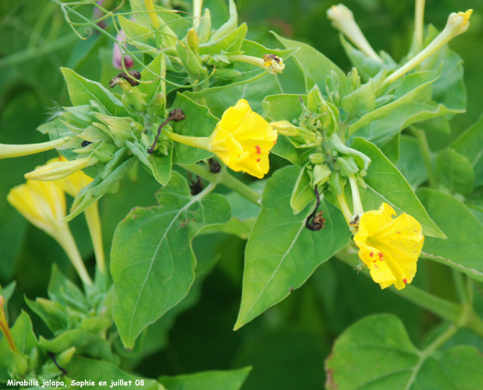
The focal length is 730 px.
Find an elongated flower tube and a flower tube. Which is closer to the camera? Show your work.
Elongated flower tube: at (89, 213), depth ≈ 31.2 cm
Flower tube: at (238, 140), depth ≈ 23.1 cm
Comparison: 23.1 < 31.2
Closer to the camera: flower tube
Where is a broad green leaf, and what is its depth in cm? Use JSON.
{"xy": [158, 255], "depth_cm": 27.3}
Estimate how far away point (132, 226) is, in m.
0.28
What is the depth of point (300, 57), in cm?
27.5
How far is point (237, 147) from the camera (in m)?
0.23
